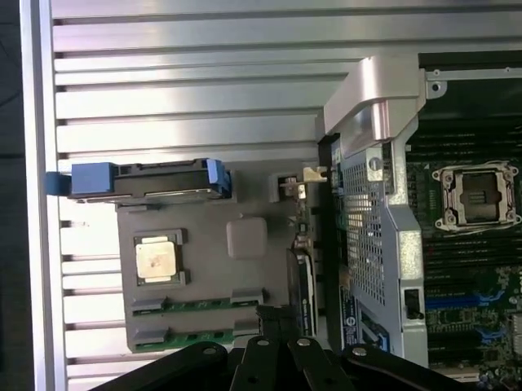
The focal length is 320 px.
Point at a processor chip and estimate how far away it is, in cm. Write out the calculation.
Pixel: (155, 252)
Edge pixels: (154, 238), (157, 281)
Apparent size = sqrt((157 - 154)^2 + (281 - 238)^2) = 43 px
Physical size: about 4.8 cm
Distance from the camera = focal length * physical size / apparent size = 320 * 4.8 / 43 = 35.7 cm
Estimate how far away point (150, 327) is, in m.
0.364
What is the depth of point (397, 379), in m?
0.086
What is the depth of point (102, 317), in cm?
37.0
